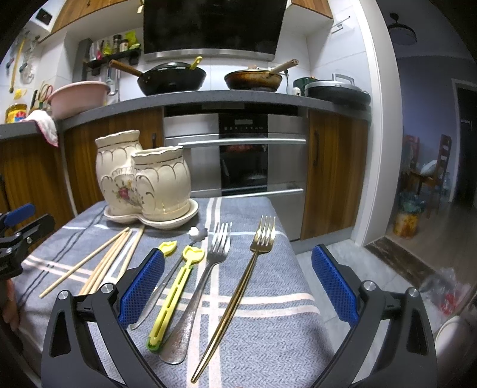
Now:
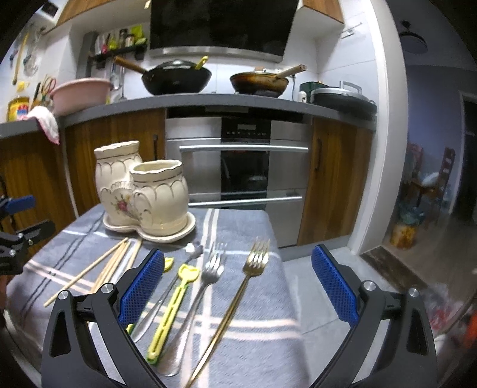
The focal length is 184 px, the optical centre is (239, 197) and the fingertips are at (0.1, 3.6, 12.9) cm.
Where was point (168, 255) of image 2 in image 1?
[171, 239]
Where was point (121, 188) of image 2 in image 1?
[122, 174]
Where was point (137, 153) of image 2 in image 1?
[138, 142]
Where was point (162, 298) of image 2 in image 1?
[165, 281]
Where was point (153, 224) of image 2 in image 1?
[155, 208]
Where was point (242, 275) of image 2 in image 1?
[249, 254]
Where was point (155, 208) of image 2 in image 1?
[158, 190]
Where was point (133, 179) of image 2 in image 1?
[134, 163]
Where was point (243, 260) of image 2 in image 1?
[249, 240]
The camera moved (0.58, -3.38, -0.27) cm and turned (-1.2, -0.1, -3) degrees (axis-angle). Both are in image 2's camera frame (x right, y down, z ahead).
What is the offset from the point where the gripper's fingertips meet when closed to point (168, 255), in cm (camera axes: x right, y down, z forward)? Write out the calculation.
In image 1: (171, 239)
Lens distortion: too large to triangulate
Depth ≈ 24.3 cm
Right of the camera ≈ -10.1 cm
Down from the camera ≈ 8.3 cm
From the fingertips = (right, down, depth) - fingertips = (-10.1, 8.3, 24.3) - (0.1, 3.6, 12.9) = (-10.2, 4.7, 11.4) cm
Would closing now pinch that exact spot? no
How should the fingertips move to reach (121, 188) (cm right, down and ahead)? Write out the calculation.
In image 1: (122, 174)
Lens distortion: too large to triangulate
Depth ≈ 23.4 cm
Right of the camera ≈ -17.6 cm
Down from the camera ≈ -1.4 cm
From the fingertips = (right, down, depth) - fingertips = (-17.6, -1.4, 23.4) - (0.1, 3.6, 12.9) = (-17.7, -5.0, 10.5) cm
Would closing now pinch that exact spot? no
